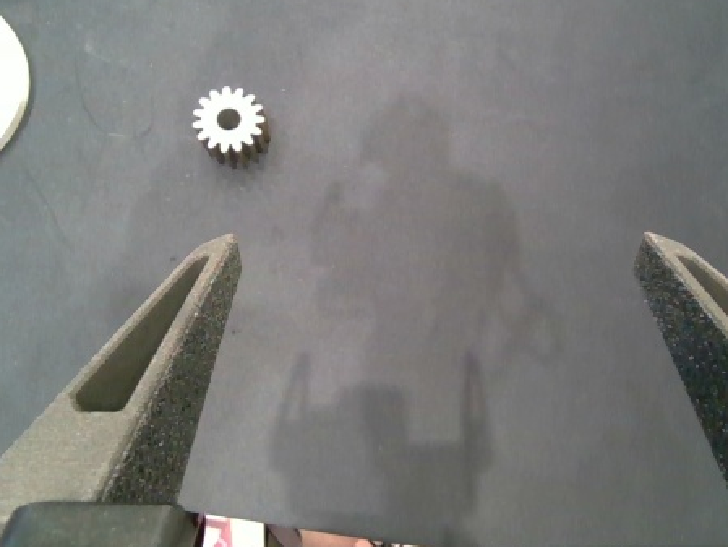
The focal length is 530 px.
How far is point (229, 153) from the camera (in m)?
0.32
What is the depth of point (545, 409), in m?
0.33
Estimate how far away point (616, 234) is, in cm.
35.1
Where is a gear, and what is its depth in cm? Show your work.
Position in the image: (229, 125)
Edge pixels: (214, 90), (249, 159)
Span in pixels = sqrt((249 - 214)^2 + (159 - 90)^2) = 77 px
Actual span ≈ 4.5 cm
Distance = focal length * actual span / span in pixels = 530 * 4.5 / 77 = 31.0 cm
